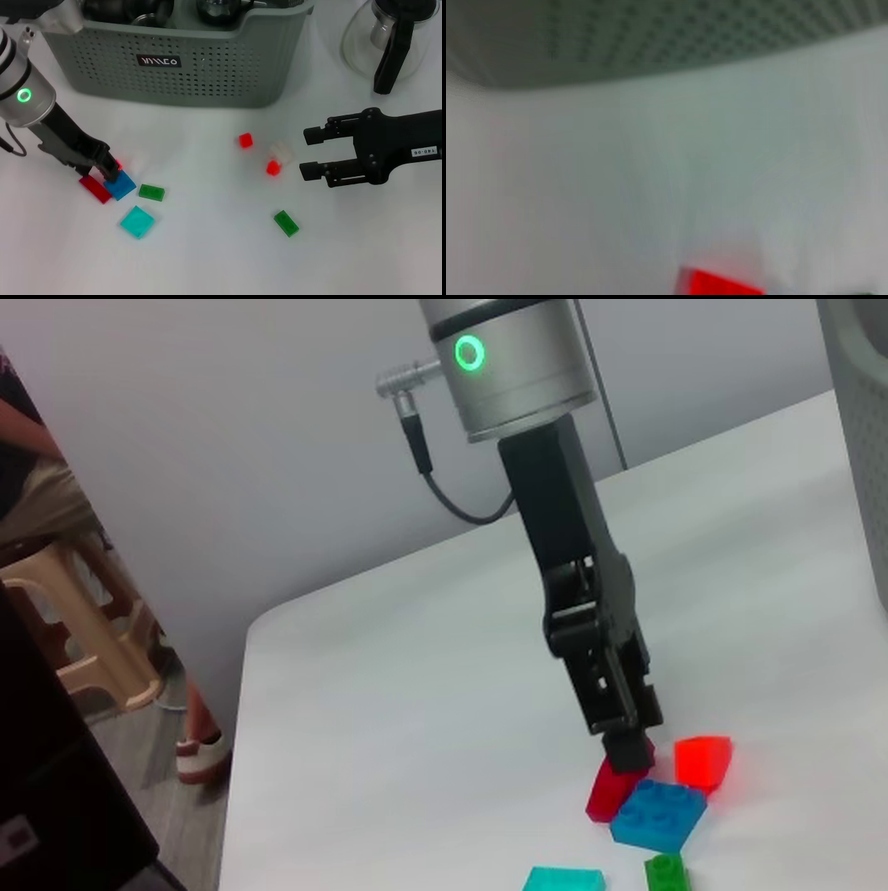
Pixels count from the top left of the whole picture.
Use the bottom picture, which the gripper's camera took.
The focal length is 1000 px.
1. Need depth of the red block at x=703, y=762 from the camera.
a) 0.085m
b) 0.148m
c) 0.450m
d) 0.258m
c
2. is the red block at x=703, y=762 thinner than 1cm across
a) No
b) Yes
a
